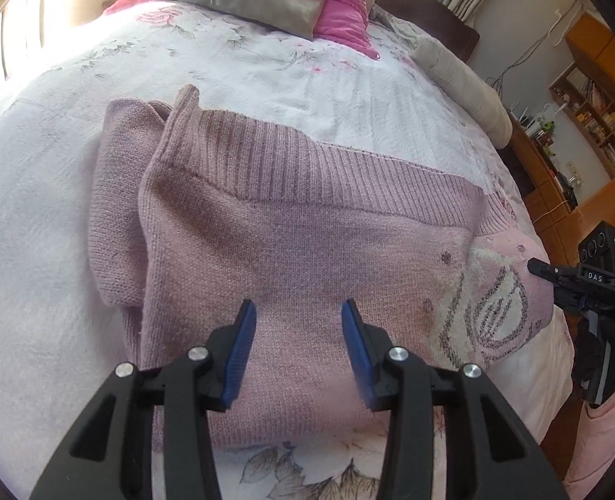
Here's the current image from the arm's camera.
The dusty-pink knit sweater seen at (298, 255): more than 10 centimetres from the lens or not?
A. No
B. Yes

B

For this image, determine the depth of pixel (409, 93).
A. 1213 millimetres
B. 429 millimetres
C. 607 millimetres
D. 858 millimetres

B

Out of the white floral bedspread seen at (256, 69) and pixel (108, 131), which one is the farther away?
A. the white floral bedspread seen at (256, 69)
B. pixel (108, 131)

A

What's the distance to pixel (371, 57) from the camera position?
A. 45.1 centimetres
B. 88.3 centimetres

A

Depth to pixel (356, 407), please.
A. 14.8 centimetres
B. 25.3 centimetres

A

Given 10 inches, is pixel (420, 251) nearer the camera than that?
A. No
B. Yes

B

